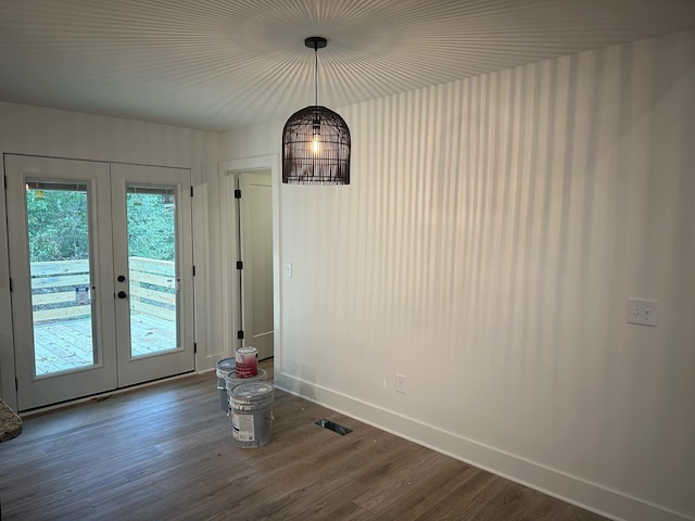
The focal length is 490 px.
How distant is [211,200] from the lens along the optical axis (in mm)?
5039

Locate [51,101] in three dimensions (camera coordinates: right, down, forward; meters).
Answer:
(-2.24, -1.20, 3.72)

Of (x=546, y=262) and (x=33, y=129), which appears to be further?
(x=33, y=129)

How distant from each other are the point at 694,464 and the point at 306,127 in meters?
2.50

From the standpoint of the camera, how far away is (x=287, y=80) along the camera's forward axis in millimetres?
3117

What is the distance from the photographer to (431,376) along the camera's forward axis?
3.43m

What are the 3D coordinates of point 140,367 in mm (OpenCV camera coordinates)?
(-1946, 1006, 4633)

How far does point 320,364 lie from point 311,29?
278cm

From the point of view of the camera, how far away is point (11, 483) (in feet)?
9.59

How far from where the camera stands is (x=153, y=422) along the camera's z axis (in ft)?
12.5

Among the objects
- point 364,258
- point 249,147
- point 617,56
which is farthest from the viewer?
point 249,147

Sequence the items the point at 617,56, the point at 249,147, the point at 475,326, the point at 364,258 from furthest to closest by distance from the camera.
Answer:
the point at 249,147 → the point at 364,258 → the point at 475,326 → the point at 617,56

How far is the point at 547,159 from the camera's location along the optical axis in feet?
9.12

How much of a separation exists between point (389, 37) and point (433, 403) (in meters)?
2.36

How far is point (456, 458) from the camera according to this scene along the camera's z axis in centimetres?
328

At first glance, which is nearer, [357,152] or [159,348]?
[357,152]

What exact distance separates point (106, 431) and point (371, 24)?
131 inches

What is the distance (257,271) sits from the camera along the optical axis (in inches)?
213

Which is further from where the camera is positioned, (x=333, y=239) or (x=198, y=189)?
(x=198, y=189)

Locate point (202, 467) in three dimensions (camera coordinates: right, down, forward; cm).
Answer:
(-92, 132, 313)

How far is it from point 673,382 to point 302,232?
288 cm

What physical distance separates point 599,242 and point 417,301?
1.26 m

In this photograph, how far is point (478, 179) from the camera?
3.09 m
